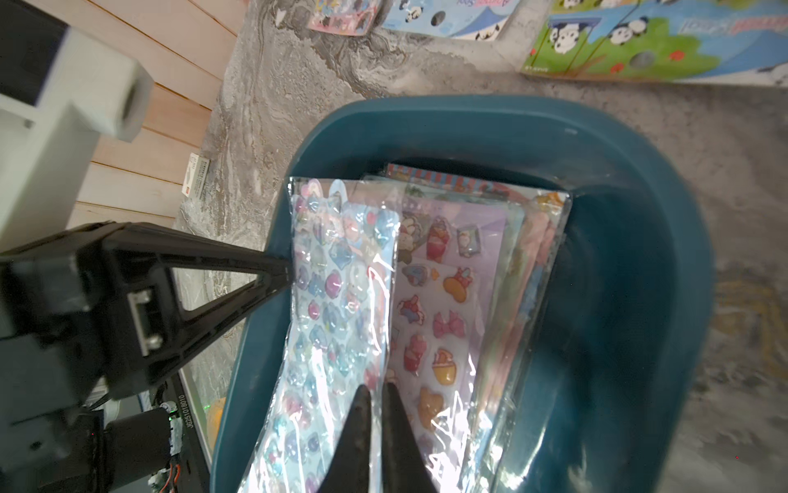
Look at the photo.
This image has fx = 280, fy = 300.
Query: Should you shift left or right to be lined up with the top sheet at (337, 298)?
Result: left
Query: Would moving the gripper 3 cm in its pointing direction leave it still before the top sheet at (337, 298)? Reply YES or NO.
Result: YES.
